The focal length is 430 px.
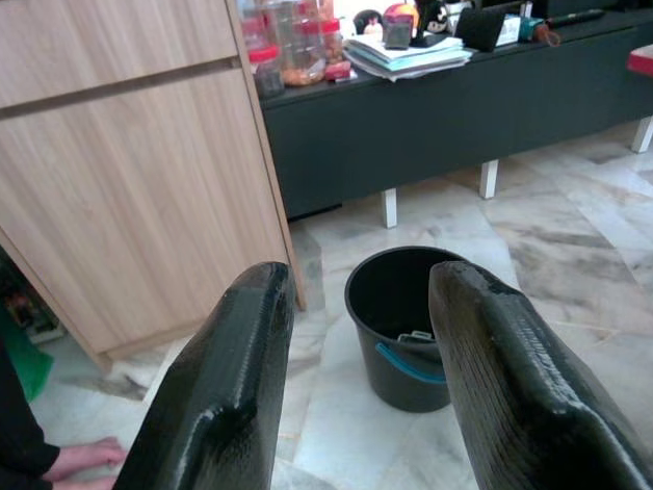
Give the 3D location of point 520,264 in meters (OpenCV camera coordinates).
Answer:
(0.559, 0.057, 1.212)

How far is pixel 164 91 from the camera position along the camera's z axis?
0.778 m

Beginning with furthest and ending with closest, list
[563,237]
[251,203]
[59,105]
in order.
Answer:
[563,237]
[251,203]
[59,105]

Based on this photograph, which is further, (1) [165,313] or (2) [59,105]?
(1) [165,313]

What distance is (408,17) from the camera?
3.392 feet

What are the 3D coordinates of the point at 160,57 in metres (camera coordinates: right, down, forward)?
(-0.294, -0.332, 0.747)

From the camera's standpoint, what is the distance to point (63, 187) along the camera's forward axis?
81.4 cm

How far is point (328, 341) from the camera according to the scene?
42.44 inches

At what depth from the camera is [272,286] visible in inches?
3.24

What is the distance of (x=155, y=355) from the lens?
1.114 metres

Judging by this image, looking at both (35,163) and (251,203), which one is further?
(251,203)

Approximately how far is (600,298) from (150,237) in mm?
1114

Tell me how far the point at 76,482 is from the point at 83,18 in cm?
88.7

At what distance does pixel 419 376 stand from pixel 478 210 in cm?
84.3

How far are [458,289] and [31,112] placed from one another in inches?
34.59

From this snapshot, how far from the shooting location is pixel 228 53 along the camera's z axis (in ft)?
2.549

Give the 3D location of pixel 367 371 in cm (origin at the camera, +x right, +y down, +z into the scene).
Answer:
(9.0, 27.8, 92.7)

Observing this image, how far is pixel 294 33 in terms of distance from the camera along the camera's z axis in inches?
40.78

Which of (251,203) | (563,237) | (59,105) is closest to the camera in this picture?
(59,105)

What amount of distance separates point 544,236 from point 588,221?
16.6 cm

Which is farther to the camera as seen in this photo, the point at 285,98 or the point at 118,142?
the point at 285,98

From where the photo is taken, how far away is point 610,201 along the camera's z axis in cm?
138.8

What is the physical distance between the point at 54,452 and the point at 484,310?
3.464 feet
